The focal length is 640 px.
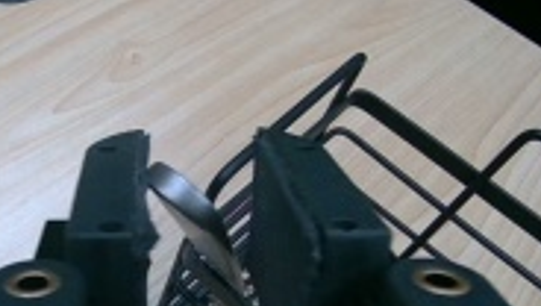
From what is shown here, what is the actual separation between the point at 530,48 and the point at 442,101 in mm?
101

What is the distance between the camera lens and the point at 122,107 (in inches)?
13.21

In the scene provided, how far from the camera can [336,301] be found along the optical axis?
0.277ft

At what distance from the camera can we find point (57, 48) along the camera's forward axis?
0.348 metres

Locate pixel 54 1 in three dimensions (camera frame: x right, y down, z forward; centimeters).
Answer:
(-12.9, -9.0, 37.2)

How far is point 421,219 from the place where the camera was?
353mm

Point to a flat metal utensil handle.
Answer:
[183, 198]

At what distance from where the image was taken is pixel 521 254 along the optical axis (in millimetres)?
359

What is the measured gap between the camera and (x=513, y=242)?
1.190 ft

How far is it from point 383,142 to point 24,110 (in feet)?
0.654

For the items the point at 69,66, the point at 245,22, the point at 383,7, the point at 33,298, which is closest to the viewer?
the point at 33,298

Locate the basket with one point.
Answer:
(477, 186)

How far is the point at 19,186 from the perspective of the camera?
287 mm

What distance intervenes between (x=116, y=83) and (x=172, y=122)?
3.9cm

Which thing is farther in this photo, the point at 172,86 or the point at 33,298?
the point at 172,86

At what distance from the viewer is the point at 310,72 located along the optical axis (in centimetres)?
39.5

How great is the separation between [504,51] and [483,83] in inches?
1.67

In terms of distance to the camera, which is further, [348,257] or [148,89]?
[148,89]

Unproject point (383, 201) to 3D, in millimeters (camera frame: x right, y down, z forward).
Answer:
(58, 26, 352)
